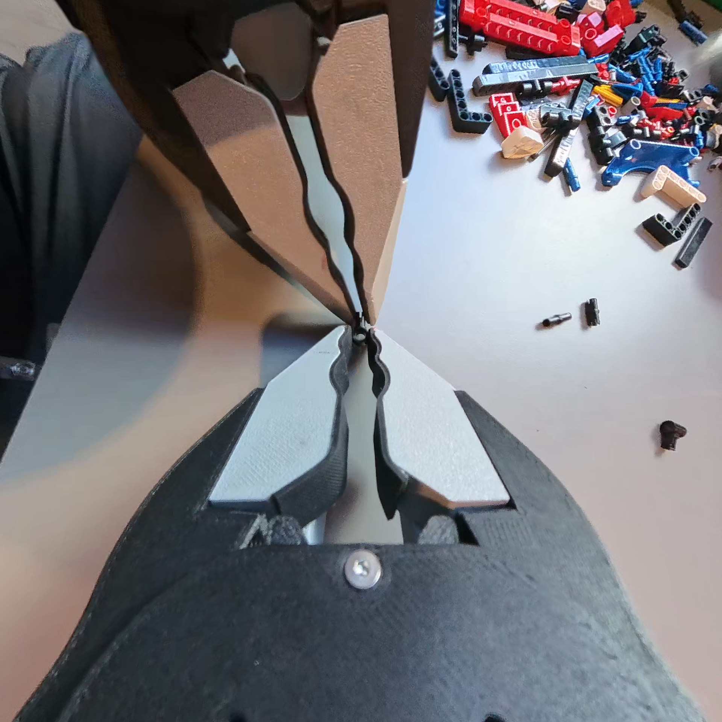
**I'd like the distance from the camera to pixel (513, 133). I need it in millimeters. Leave out the unit.**
185

**I'd like the distance from the camera to the pale table located at (488, 371). I need it in millimeters. Leave out the unit.**
164

**I'd like the distance from the camera to pixel (367, 184). I need it in millimeters. Leave out the unit.**
106

**I'd like the distance from the camera to pixel (41, 373). I need it in millimeters. Leave out the unit.**
128

**I'd like the distance from the camera to pixel (169, 523). I need it in millimeters. Leave out the unit.**
60

**I'd like the distance from the camera to pixel (550, 143). I need it in millimeters. Leave out the unit.**
204

**What's the distance to pixel (628, 115) from the camera position? I need it in millimeters. Leave out the unit.**
218

**What's the straight distance from pixel (367, 184) over to pixel (550, 143)? I need it in millimeters. Leave out the unit.**
180

